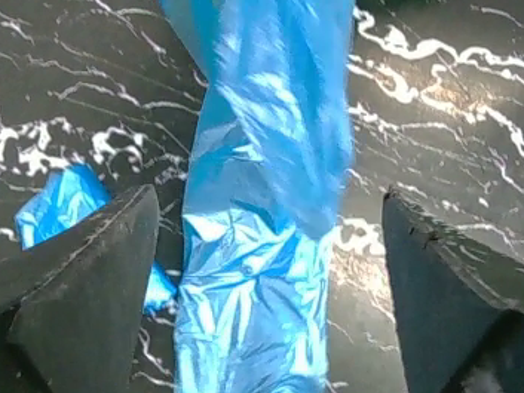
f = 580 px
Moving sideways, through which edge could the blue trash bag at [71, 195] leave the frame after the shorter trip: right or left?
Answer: left
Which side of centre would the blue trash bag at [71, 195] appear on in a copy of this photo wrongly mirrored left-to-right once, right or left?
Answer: right
